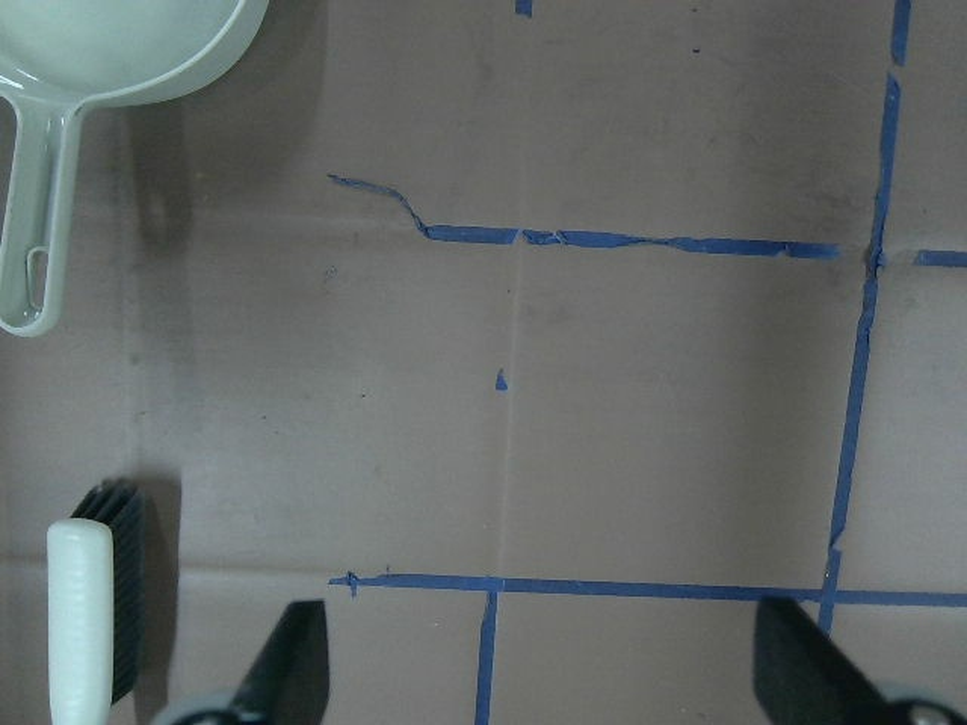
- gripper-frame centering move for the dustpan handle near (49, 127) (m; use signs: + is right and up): (-0.248, 0.159)
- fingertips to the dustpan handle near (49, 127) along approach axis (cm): 23.4
